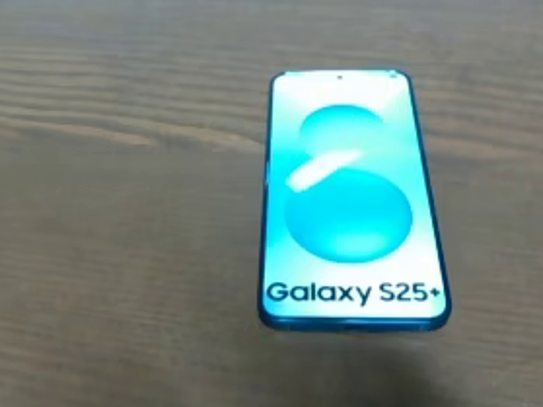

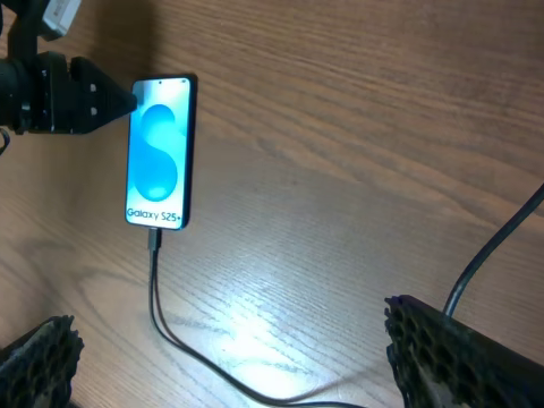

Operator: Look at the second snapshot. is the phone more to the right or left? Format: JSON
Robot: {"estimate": "left"}
